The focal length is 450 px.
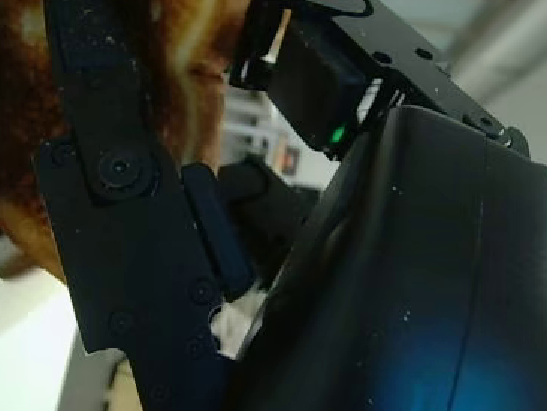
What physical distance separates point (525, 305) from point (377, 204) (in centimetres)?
2.3

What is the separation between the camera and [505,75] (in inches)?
138.94

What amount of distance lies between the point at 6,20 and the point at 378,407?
97 mm

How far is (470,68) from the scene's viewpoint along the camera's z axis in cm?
367.2

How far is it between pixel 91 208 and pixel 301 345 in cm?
4.1

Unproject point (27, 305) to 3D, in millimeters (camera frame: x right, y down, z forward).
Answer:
(-70, 28, 123)

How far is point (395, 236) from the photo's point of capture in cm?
6.1

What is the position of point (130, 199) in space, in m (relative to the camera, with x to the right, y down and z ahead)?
(-0.024, -0.001, 0.073)

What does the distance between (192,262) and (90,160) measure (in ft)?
0.079

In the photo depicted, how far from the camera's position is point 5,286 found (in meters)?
0.111

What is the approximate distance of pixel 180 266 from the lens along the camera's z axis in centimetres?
7.2

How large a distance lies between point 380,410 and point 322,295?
16 mm

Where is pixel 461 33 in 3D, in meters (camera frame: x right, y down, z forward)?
(1.454, -1.335, 3.572)

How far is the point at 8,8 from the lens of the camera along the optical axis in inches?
3.44

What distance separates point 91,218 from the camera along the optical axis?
0.073 metres

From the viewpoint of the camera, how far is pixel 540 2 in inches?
111.14

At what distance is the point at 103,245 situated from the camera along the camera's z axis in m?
0.072

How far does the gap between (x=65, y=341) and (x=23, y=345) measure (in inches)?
3.29
